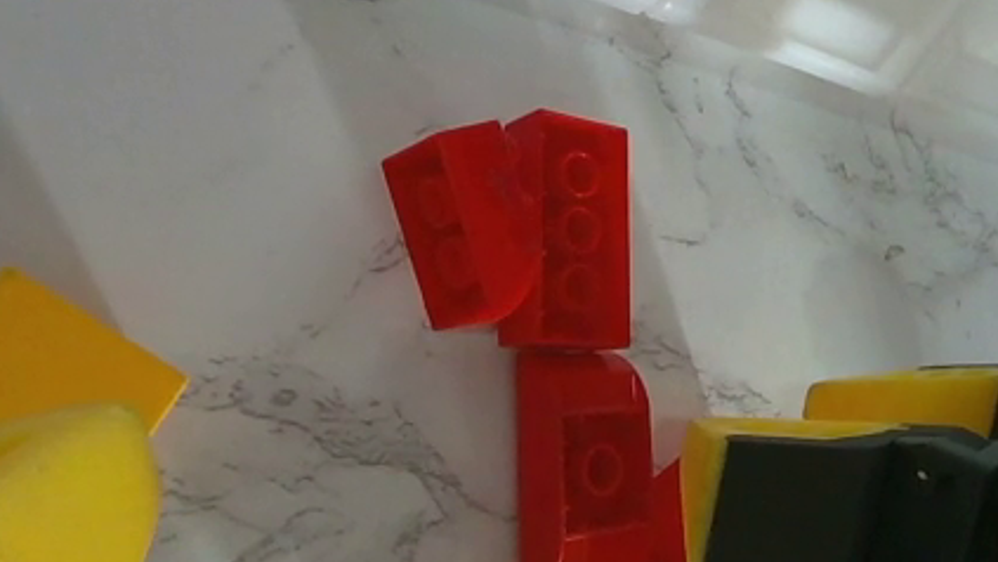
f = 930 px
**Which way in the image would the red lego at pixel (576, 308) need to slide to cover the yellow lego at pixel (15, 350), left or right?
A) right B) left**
B

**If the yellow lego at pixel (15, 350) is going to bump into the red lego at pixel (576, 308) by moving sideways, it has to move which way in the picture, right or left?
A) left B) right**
B

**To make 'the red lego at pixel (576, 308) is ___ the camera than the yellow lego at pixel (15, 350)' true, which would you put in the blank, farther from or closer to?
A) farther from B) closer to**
A

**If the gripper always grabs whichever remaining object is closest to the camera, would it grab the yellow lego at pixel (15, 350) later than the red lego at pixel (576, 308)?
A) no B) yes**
A

